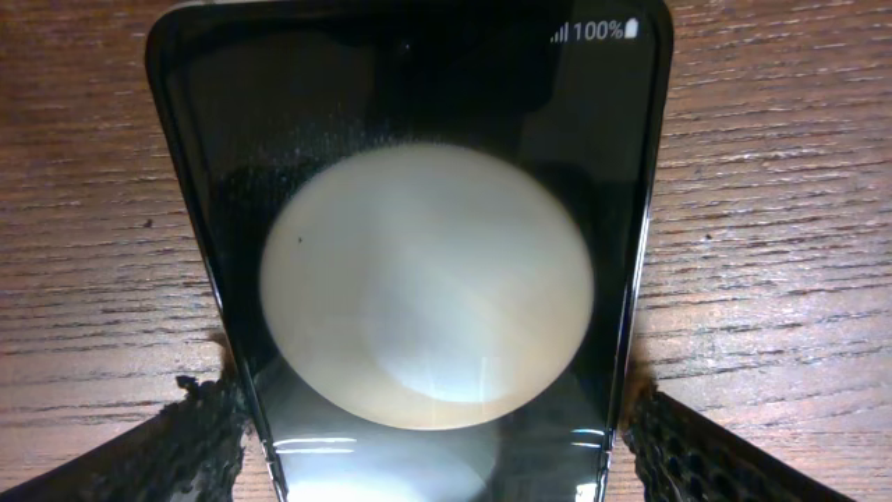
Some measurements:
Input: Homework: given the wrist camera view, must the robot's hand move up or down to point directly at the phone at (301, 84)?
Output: Looks like up.
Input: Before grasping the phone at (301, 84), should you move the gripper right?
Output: no
